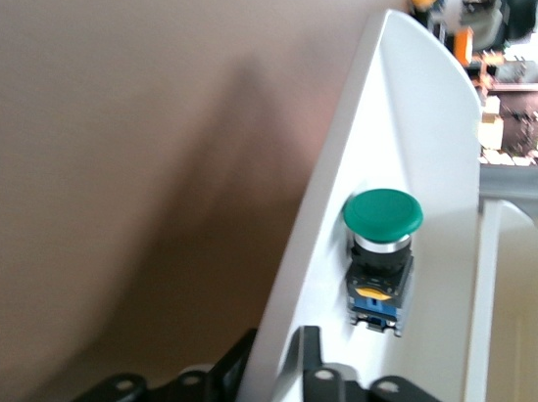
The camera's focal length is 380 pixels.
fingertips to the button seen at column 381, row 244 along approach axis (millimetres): 36
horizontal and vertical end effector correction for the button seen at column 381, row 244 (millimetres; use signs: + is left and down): (-50, -39)
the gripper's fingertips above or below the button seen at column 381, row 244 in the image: below
